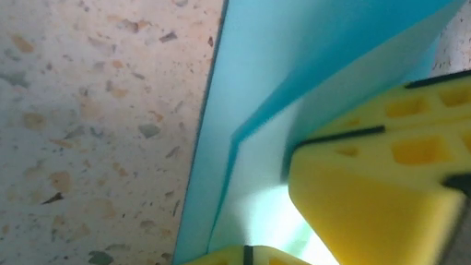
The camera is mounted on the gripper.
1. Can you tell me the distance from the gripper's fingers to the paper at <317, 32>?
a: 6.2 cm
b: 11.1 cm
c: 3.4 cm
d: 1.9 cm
a
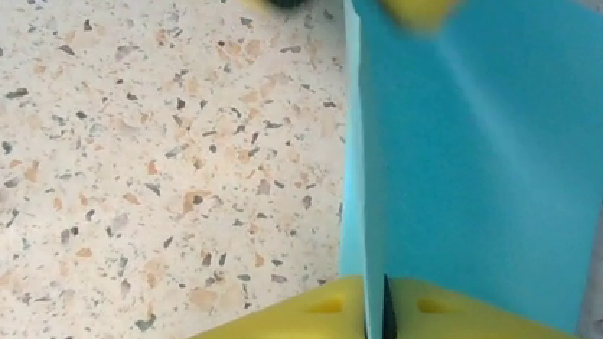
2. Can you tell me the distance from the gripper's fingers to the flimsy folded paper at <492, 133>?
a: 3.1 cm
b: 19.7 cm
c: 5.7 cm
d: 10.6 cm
c
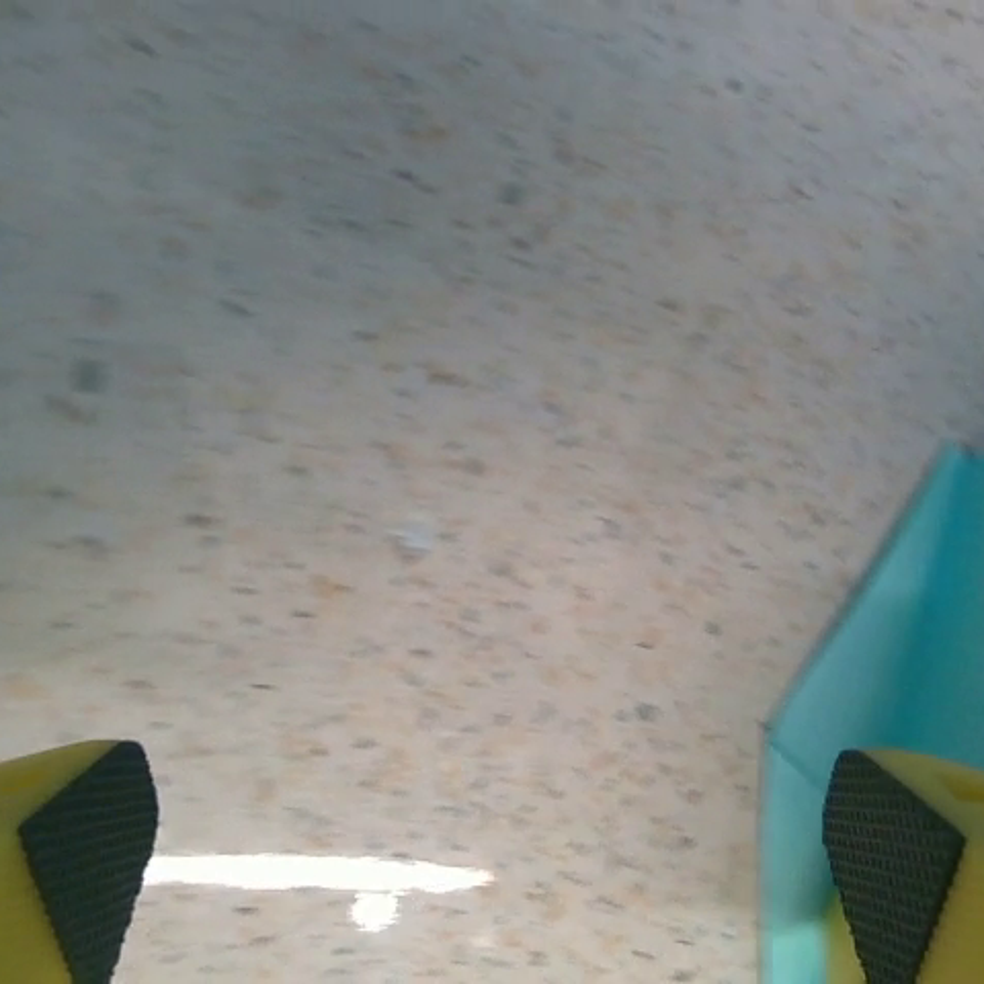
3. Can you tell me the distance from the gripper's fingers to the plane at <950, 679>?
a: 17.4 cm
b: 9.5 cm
a
